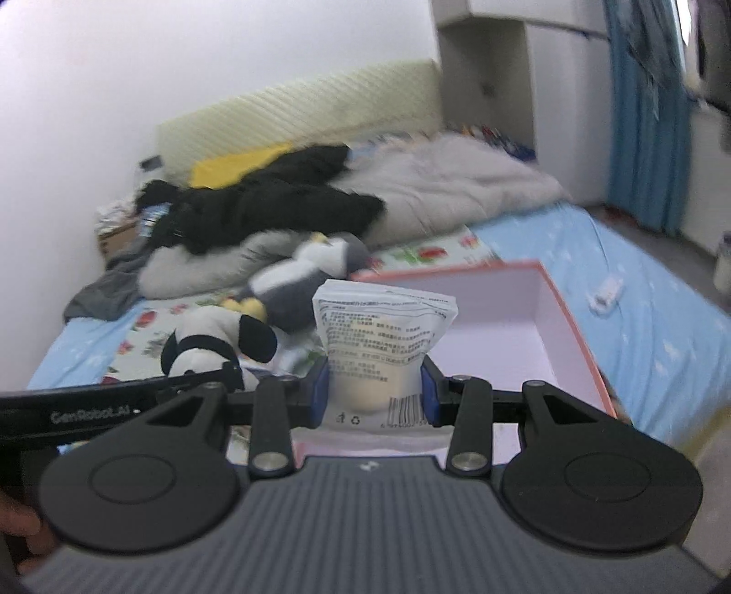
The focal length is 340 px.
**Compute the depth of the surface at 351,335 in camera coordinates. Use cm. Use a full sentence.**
The surface at 351,335 sits 14.8cm from the camera.

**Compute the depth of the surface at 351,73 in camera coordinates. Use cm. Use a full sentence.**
The surface at 351,73 sits 174.2cm from the camera.

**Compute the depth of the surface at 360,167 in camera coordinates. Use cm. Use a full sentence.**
The surface at 360,167 sits 119.3cm from the camera.

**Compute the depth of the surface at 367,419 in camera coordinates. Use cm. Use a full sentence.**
The surface at 367,419 sits 14.4cm from the camera.

